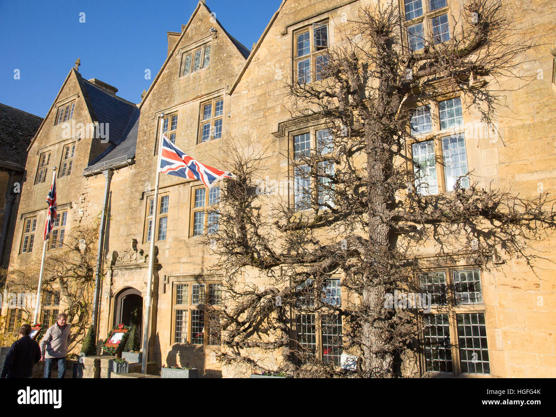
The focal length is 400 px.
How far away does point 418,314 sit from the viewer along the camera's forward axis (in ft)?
25.5

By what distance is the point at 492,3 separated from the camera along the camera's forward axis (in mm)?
8362

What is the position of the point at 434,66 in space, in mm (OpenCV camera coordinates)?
(3221, -2921, 8217)

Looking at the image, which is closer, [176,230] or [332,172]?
[332,172]

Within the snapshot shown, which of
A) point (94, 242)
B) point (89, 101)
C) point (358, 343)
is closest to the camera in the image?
point (358, 343)

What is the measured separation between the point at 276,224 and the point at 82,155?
12.5m

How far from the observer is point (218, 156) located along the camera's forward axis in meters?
12.8

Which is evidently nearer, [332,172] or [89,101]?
[332,172]

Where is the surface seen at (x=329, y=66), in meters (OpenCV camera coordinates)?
(1.22, -3.33, 9.40)

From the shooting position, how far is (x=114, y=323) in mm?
14399

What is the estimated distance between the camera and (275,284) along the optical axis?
9657 millimetres

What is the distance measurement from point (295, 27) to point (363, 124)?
4305 millimetres

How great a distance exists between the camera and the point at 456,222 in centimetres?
764

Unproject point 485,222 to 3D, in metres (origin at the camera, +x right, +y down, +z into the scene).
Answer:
(3.93, 0.26, 7.59)

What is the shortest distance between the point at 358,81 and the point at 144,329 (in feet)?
29.0

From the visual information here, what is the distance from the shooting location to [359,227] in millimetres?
8964

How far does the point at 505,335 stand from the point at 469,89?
4.88m

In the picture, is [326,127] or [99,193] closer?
[326,127]

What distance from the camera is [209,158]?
1319 centimetres

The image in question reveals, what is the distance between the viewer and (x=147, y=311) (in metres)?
11.4

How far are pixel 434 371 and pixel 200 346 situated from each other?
6733 mm

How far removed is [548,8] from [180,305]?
1194cm

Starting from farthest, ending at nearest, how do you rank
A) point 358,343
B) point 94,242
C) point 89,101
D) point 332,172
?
point 89,101
point 94,242
point 332,172
point 358,343
